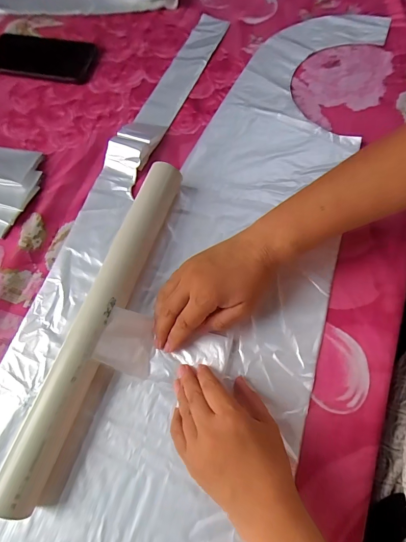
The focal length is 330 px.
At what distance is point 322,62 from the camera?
473 mm

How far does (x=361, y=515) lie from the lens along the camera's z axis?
10.67 inches

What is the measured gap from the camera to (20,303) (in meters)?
0.360

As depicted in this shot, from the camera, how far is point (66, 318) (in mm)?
348

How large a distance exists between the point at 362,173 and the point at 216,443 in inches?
10.00

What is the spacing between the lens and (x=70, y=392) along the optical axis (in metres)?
0.287

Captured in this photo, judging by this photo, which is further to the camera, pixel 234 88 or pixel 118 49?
pixel 118 49

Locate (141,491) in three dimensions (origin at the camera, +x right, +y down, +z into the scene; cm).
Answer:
(-5.5, 19.5, 28.3)

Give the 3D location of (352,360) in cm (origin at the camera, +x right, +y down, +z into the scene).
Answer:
(14.8, 8.9, 31.8)

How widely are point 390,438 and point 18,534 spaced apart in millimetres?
358

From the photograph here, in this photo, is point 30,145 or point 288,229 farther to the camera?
point 30,145

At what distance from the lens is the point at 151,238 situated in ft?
1.222

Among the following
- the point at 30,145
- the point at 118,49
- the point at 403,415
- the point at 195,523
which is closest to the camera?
the point at 195,523

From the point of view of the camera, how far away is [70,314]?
1.145 feet

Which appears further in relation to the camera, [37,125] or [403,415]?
[37,125]

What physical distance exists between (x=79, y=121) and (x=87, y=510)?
45.6cm

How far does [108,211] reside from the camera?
1.312 ft

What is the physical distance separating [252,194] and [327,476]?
0.299 metres

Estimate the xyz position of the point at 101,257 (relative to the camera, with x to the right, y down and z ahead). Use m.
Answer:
(-0.117, -0.015, 0.376)

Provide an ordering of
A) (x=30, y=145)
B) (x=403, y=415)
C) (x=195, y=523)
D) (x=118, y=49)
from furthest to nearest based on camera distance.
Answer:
(x=118, y=49) → (x=30, y=145) → (x=403, y=415) → (x=195, y=523)

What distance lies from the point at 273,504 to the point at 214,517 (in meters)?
0.080

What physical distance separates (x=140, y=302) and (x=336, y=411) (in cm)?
22.1

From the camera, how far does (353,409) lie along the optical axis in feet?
0.986
